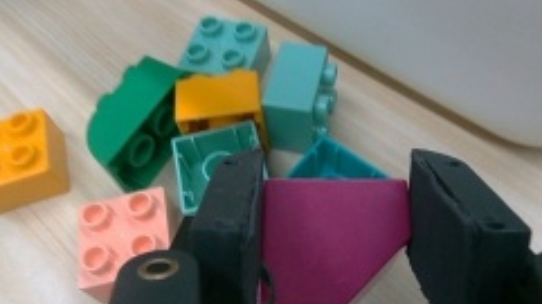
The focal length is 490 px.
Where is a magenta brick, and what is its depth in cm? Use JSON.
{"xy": [327, 251], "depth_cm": 9.7}
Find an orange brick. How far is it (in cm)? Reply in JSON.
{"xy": [19, 154], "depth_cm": 18.7}
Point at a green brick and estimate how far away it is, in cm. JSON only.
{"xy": [133, 122], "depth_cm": 17.8}
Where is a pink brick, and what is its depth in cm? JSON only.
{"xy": [122, 235], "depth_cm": 16.8}
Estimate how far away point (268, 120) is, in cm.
18.5
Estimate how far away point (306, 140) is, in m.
0.192
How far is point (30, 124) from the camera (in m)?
0.192
